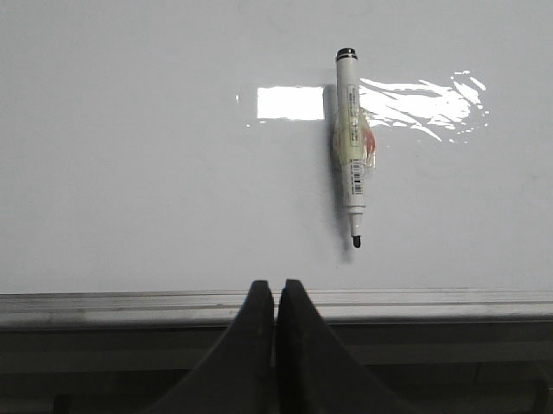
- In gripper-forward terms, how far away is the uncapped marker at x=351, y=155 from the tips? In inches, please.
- Estimated 7.0 inches.
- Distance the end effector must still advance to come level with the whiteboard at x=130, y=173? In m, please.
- Roughly 0.177 metres ahead of the tips.
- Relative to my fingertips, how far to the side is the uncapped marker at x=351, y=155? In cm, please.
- Something like 5.3 centimetres to the right.
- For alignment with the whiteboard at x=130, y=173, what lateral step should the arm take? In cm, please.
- About 9.5 centimetres to the left, I think.
